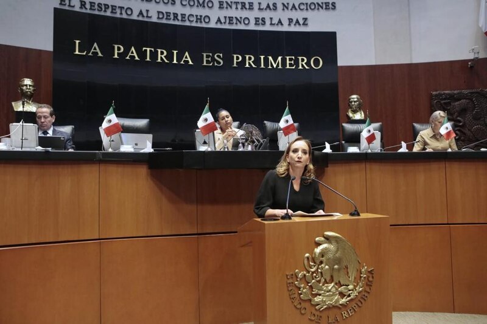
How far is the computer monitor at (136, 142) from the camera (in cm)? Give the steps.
Edge pixels: (121, 140), (152, 141)
Real size across the view ≈ 30.7 cm
Size in pixels = √((152 − 121)² + (141 − 140)²) = 31 px
Focal length ≈ 410 px
Depth = focal length × real size / size in pixels = 410 × 30.7 / 31 = 406.0 cm
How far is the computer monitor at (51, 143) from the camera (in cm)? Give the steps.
Edge pixels: (38, 142), (65, 143)
Real size across the view ≈ 21.7 cm
Size in pixels = √((65 − 38)² + (143 − 142)²) = 27 px
Depth = focal length × real size / size in pixels = 410 × 21.7 / 27 = 329.5 cm
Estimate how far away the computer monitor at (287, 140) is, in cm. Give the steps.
Edge pixels: (277, 135), (298, 135)
Real size across the view ≈ 21.9 cm
Size in pixels = 298 − 277 = 21 px
Depth = focal length × real size / size in pixels = 410 × 21.9 / 21 = 427.6 cm
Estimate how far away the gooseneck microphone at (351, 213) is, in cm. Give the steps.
Edge pixels: (310, 177), (359, 215)
Real size across the view ≈ 36.4 cm
Size in pixels = √((359 − 310)² + (215 − 177)²) = 62 px
Depth = focal length × real size / size in pixels = 410 × 36.4 / 62 = 240.7 cm
